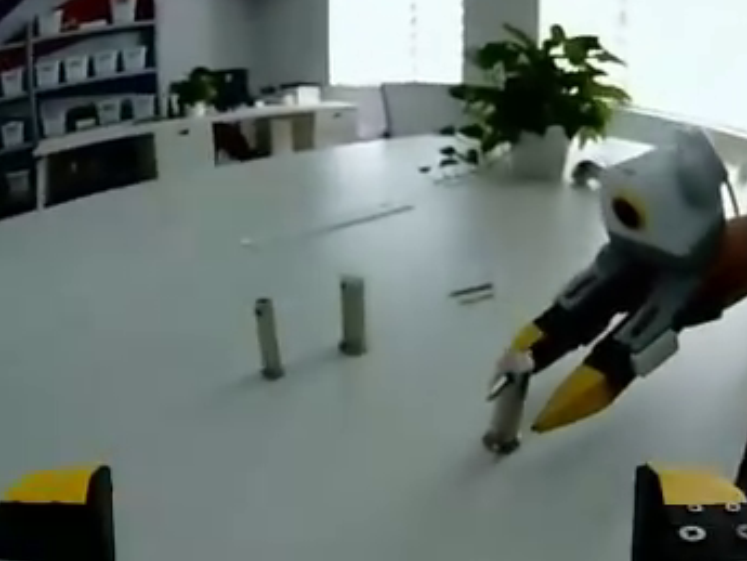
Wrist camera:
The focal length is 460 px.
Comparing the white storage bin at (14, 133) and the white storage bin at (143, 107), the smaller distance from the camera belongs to the white storage bin at (14, 133).
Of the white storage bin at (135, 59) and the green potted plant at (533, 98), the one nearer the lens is the green potted plant.
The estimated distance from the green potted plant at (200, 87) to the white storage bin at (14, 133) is 249.8 cm.
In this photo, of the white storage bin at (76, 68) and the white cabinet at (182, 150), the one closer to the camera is the white cabinet.
